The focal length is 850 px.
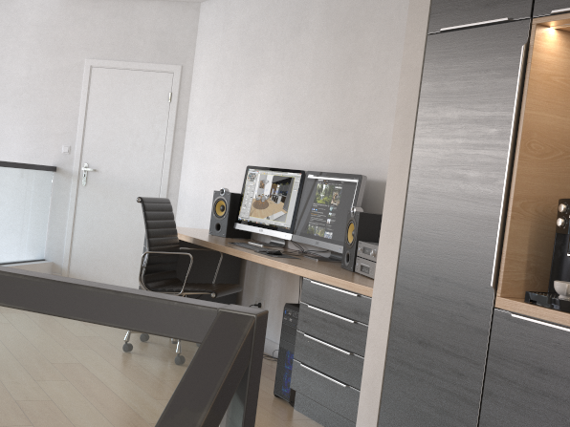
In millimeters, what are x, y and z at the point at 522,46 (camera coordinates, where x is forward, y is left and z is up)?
(3248, -884, 625)

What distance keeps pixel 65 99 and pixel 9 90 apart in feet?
2.06

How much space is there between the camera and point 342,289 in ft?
13.6

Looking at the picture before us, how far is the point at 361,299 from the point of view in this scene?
4007 millimetres

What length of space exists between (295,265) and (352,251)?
321 mm

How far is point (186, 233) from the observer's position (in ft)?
19.8

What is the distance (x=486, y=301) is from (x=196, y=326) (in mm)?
2387

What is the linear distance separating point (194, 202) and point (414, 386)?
3.92m

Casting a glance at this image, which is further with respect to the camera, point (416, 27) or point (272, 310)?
point (272, 310)

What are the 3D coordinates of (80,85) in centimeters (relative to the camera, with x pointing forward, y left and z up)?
(780, 191, 120)

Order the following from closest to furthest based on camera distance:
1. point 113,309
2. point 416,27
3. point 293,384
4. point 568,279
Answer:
point 113,309, point 568,279, point 416,27, point 293,384

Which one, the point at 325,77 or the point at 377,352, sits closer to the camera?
the point at 377,352

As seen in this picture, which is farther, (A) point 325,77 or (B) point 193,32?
(B) point 193,32

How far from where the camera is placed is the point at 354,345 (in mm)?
4026

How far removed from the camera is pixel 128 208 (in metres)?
7.67

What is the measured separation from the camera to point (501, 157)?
331 cm

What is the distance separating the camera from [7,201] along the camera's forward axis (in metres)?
7.19

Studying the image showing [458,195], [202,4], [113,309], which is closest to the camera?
[113,309]

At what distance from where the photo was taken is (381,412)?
381 cm

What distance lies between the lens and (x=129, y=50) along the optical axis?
767 centimetres

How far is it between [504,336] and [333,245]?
1869 mm

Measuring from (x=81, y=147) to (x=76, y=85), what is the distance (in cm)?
59

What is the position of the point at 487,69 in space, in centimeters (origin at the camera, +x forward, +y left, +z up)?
(342, -79, 57)
